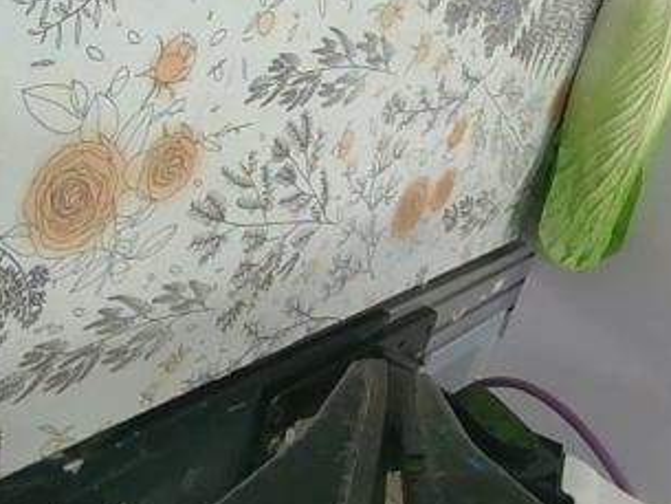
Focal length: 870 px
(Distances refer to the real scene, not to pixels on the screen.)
I want to know how far the spot at pixel (x=223, y=318) is from the spot at pixel (x=375, y=289). Reply in plain English.

Measured in 3D, the distance from the spot at pixel (x=223, y=318) to the spot at pixel (x=375, y=289) is 151 millimeters.

I want to know how far the spot at pixel (x=595, y=49) is from the spot at pixel (x=328, y=139). Reply in plain English.

Measured in 3D, the distance from the spot at pixel (x=595, y=49) to the spot at pixel (x=328, y=139) is 325 millimeters.

I want to know how far the spot at pixel (x=5, y=498) is from the spot at pixel (x=584, y=406). Reply in plain English.

Measured in 3D, the distance from the spot at pixel (x=5, y=498) to the spot at pixel (x=584, y=406) is 567 millimeters.

Figure out whether the spot at pixel (x=223, y=318) or the spot at pixel (x=5, y=498) is nearer the camera. Reply in plain English.

When the spot at pixel (x=5, y=498) and the spot at pixel (x=223, y=318) are compared by distance to the camera, the closer is the spot at pixel (x=5, y=498).

Which is closer: the spot at pixel (x=328, y=139), the spot at pixel (x=75, y=344)? Reply in plain English.

Looking at the spot at pixel (x=328, y=139) and the spot at pixel (x=75, y=344), the camera sits closer to the spot at pixel (x=75, y=344).

